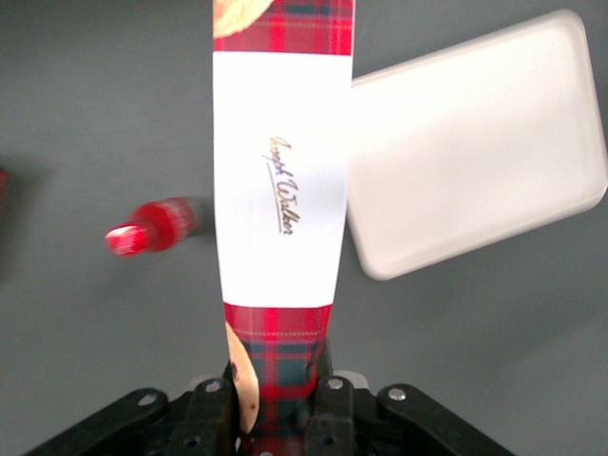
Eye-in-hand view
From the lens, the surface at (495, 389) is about 52.9 centimetres away.
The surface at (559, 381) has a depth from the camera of 53.3 centimetres.
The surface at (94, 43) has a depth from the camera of 42.0 centimetres.
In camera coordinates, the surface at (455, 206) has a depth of 47.9 centimetres.
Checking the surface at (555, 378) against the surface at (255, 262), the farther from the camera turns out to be the surface at (555, 378).
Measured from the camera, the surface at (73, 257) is 45.9 centimetres away.
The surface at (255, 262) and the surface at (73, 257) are 44.9 centimetres apart.
